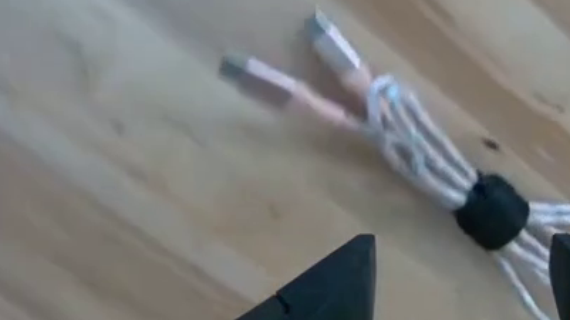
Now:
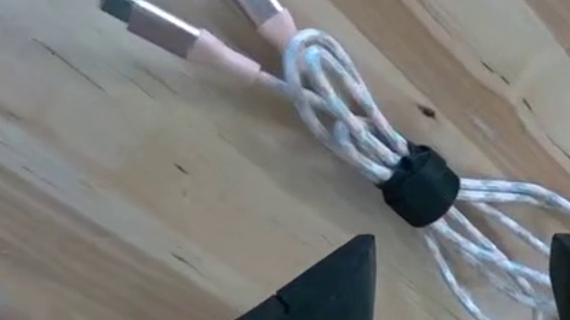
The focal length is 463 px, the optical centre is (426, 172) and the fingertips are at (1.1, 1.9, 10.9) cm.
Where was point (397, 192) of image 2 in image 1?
[471, 217]
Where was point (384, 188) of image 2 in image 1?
[458, 214]
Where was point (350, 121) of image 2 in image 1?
[426, 151]
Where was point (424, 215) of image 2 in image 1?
[497, 238]
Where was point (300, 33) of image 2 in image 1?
[377, 80]
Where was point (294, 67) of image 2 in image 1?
[375, 110]
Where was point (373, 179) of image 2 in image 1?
[448, 206]
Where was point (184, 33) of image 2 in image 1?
[281, 91]
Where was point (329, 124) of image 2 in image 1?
[407, 158]
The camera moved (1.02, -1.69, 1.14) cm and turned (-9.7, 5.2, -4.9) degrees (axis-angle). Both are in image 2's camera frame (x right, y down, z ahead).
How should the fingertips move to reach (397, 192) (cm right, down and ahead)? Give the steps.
Match in image 1: (471, 217)
Lens distortion: small
With the camera's turn undone = (471, 217) rotated by (9.7, -5.2, 4.9) degrees = (428, 140)
Disparity in y = 140 - 192 = -52 px
Pixels from centre = 140 - 172 = -32 px
Depth = (focal length * move down - pixels from centre * move ahead) / disparity = (463 * (-1.69) - (-32) * 1.14) / (-52) = (-782.47 - (-36.48)) / (-52) = -745.99 / (-52) = 14.3 cm
Right of the camera = (x - centre x) * depth / focal length = (397 - 426) * 14.3 / 463 = -0.9 cm
Down from the camera = (y - centre y) * depth / focal length = (192 - 172) * 14.3 / 463 = 0.6 cm
Offset = (right, down, depth) - fingertips = (-0.9, 0.6, 14.3) - (1.1, 1.9, 10.9) = (-2.0, -1.3, 3.4) cm
Would the fingertips close on that exact spot? no
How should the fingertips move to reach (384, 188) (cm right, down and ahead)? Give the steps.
Match in image 1: (458, 214)
Lens distortion: small
With the camera's turn undone = (458, 214) rotated by (9.7, -5.2, 4.9) degrees = (416, 136)
Disparity in y = 136 - 188 = -52 px
Pixels from centre = 136 - 172 = -36 px
Depth = (focal length * move down - pixels from centre * move ahead) / disparity = (463 * (-1.69) - (-36) * 1.14) / (-52) = (-782.47 - (-41.04)) / (-52) = -741.43 / (-52) = 14.3 cm
Right of the camera = (x - centre x) * depth / focal length = (384 - 426) * 14.3 / 463 = -1.3 cm
Down from the camera = (y - centre y) * depth / focal length = (188 - 172) * 14.3 / 463 = 0.5 cm
Offset = (right, down, depth) - fingertips = (-1.3, 0.5, 14.3) - (1.1, 1.9, 10.9) = (-2.4, -1.4, 3.4) cm
Would the fingertips close on that exact spot? no
